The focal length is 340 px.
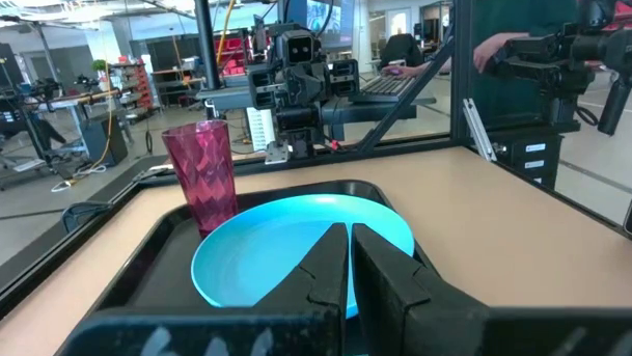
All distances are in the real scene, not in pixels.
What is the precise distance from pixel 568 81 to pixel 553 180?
0.864 feet

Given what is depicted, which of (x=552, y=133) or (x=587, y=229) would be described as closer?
(x=587, y=229)

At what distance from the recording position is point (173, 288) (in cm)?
40.7

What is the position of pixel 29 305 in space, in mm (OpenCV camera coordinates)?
(-364, 162, 425)

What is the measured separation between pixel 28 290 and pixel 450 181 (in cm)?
66.8

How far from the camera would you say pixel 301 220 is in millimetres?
480

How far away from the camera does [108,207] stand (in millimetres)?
660

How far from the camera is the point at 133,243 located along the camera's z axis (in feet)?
1.77

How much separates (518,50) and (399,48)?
3661 millimetres

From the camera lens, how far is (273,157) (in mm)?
810

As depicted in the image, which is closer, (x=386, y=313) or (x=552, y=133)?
(x=386, y=313)

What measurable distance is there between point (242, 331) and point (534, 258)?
44.0 centimetres

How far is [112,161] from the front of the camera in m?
4.17

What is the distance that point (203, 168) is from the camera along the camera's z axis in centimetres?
47.1

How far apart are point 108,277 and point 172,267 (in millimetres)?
96

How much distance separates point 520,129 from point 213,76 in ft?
3.36

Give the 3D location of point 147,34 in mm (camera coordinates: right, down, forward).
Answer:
(-2389, -2035, 4757)

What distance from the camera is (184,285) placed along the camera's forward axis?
0.41m

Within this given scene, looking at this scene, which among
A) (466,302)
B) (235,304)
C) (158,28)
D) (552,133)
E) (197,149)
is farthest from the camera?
(158,28)

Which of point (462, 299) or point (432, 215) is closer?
point (462, 299)

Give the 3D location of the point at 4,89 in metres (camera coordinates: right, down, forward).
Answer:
(-3.522, -0.998, 3.793)

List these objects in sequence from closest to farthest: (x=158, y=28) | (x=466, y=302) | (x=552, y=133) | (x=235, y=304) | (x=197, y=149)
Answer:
1. (x=466, y=302)
2. (x=235, y=304)
3. (x=197, y=149)
4. (x=552, y=133)
5. (x=158, y=28)

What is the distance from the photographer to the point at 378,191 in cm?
55.0
